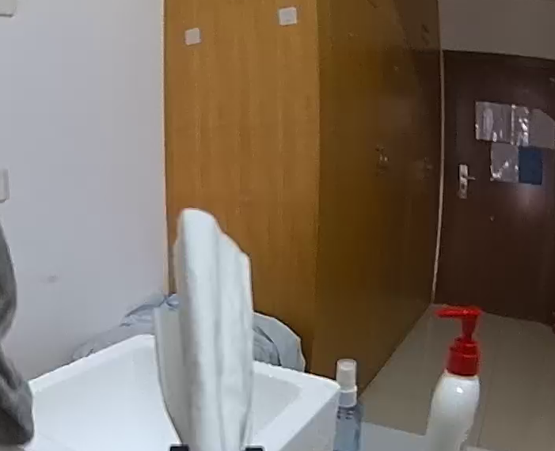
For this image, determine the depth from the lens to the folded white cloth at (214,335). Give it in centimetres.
11.8 cm

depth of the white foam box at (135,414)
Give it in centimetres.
35.3 cm

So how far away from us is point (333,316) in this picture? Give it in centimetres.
170.9 cm

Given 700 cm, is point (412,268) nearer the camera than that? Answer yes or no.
yes

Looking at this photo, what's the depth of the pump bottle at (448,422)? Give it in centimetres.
34.5 cm

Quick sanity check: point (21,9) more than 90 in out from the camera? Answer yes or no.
no

